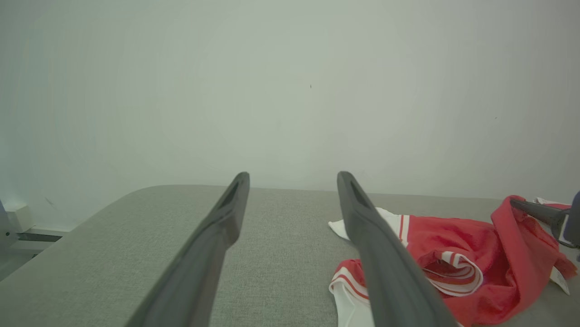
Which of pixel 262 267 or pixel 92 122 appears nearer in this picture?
pixel 262 267

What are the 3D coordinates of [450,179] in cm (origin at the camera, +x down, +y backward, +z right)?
(2.2, -69.8, 52.1)

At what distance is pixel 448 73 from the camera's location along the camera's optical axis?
596mm

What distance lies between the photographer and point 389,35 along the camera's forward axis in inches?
22.29

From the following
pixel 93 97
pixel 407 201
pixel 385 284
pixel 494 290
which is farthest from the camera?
pixel 93 97

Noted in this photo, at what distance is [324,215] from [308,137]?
0.977ft

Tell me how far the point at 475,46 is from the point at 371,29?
0.970ft

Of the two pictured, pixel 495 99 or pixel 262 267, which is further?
pixel 495 99

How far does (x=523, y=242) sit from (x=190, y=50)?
0.774 meters

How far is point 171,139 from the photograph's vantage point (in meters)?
0.654

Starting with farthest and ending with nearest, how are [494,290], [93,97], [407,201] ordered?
1. [93,97]
2. [407,201]
3. [494,290]

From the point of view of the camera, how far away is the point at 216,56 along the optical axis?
1.910 feet

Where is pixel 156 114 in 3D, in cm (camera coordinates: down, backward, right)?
(-17.1, -63.0, -39.1)

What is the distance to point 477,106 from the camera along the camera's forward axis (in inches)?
24.56

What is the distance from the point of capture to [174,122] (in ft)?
2.090

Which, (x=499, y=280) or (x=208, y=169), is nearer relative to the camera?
(x=499, y=280)

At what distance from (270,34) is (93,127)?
1.959 feet

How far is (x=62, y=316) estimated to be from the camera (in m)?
0.223

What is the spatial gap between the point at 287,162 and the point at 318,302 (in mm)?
464

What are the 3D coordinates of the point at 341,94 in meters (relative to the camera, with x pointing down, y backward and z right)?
(-0.219, -0.613, 0.144)

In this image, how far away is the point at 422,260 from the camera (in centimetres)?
26.1

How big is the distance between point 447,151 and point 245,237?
0.668 metres

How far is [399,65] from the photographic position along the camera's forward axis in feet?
1.936
